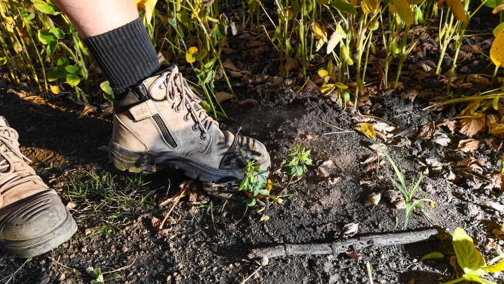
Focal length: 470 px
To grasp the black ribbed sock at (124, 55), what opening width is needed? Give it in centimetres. 10.6 centimetres
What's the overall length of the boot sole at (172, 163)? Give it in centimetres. 31.2 centimetres
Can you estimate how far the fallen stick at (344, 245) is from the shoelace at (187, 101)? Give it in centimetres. 38.8 centimetres
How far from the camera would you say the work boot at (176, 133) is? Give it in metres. 0.885 metres
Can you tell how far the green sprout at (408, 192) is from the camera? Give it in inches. 33.2 inches
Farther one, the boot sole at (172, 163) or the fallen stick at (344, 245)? The boot sole
